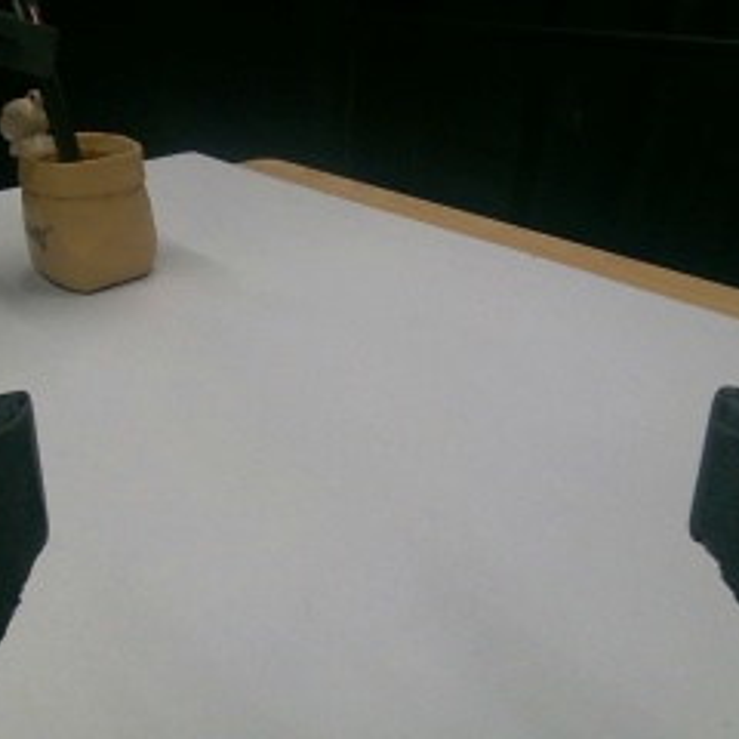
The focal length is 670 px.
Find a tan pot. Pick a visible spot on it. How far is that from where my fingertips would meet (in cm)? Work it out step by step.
Where the fingertips would meet: at (359, 408), depth ≈ 11.2 cm
Tan pot: at (87, 214), depth ≈ 37.7 cm
Ahead = object depth - fingertip depth = 37.7 - 11.2 = 26.5 cm
Right of the fingertips ≈ -13.2 cm
Down from the fingertips ≈ -9.4 cm
Distance = sqrt(ahead^2 + right^2 + down^2) = sqrt(26.5^2 + (-13.2)^2 + (-9.4)^2) = 31.1 cm
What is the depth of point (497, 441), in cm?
27.8
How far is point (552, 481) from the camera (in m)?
0.257
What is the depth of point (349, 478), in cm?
25.9
